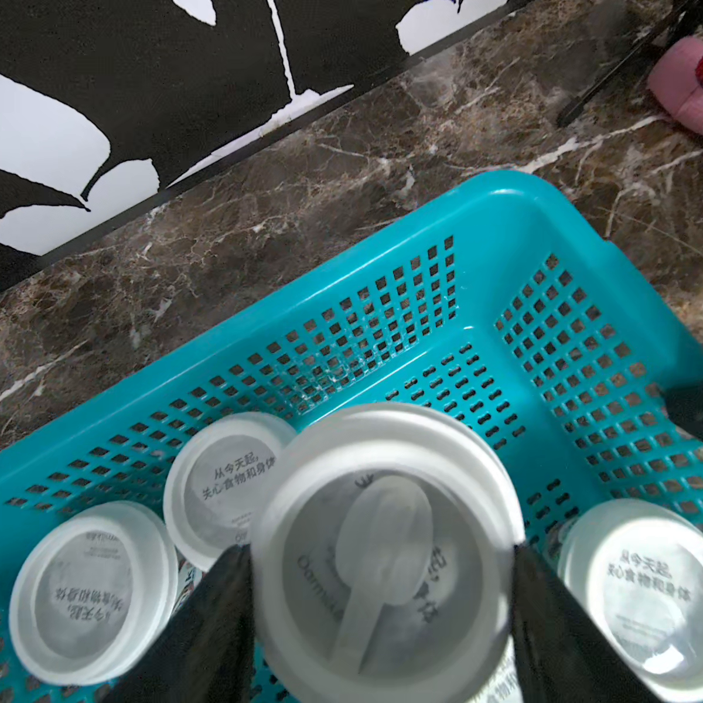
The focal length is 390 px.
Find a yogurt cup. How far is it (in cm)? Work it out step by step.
Location: (385, 481)
Edges: (252, 553), (512, 553)
Size in the image = 512 - 252 = 260 px
True size ≈ 5.9 cm
Distance = focal length · true size / size in the image = 390 · 5.9 / 260 = 8.8 cm
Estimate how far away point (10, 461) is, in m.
0.172
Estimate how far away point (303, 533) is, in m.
0.096
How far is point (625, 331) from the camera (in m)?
0.180
